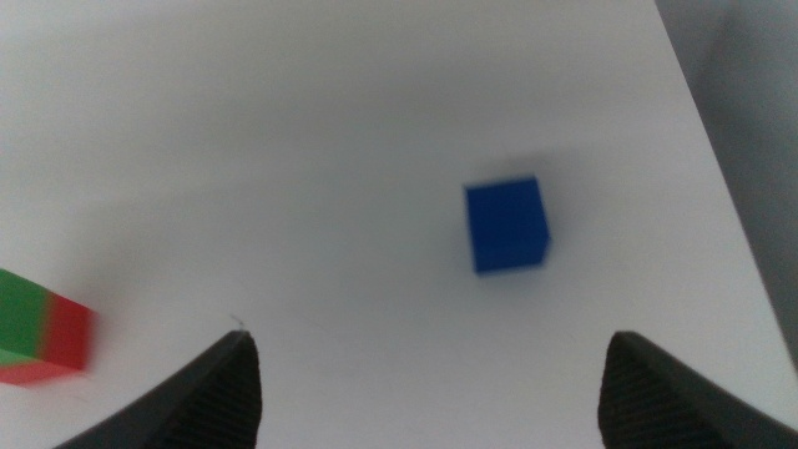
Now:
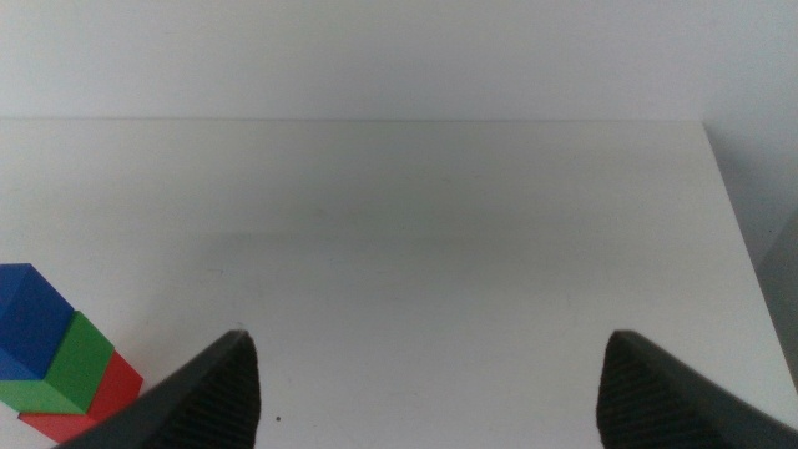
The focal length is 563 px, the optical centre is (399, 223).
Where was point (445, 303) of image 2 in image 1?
[379, 159]
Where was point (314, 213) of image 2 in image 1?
[221, 89]
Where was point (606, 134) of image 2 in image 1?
out of view
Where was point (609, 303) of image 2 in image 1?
[544, 124]
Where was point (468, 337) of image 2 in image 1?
[407, 189]
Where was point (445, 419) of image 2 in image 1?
[397, 274]
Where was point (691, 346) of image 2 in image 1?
[629, 150]
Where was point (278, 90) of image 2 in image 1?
out of view
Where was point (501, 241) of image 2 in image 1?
[427, 80]
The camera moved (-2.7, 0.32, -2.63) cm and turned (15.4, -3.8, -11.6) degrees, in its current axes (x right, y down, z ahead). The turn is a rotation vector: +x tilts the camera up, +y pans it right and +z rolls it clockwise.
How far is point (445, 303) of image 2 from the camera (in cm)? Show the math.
In image 1: (379, 159)
Lens distortion: small
Without the rotation = (379, 159) rotated by (-15.4, 3.8, 11.6) degrees = (414, 311)
Disparity in x = 414 - 445 = -31 px
Pixels from centre = 414 - 399 = 15 px
Depth = (focal length · move right - pixels from centre · move ahead) / disparity = (563 · (-2.7) - 15 · (-2.63)) / (-31) = (-1520.1 - (-39.45)) / (-31) = -1480.65 / (-31) = 47.8 cm
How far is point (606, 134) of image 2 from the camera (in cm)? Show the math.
In image 1: out of view, so can't triangulate
Depth by eye ≈ 60.1 cm
